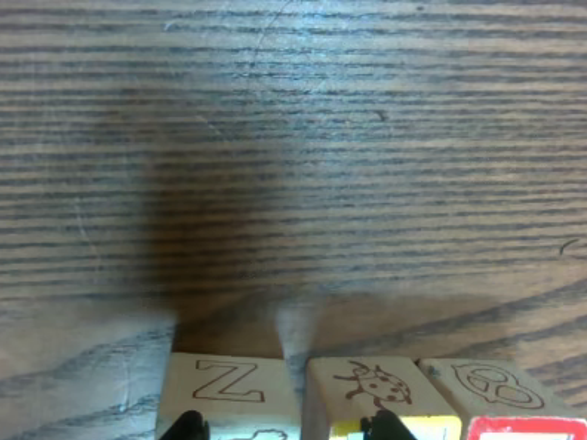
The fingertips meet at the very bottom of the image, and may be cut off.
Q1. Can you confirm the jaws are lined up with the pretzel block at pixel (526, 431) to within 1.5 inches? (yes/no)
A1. No

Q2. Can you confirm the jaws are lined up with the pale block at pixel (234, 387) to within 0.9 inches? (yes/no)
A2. Yes

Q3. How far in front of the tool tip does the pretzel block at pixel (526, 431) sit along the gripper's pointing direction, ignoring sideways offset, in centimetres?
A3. 1.0 centimetres

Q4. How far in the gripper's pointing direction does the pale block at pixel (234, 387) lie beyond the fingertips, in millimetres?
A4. 18 millimetres

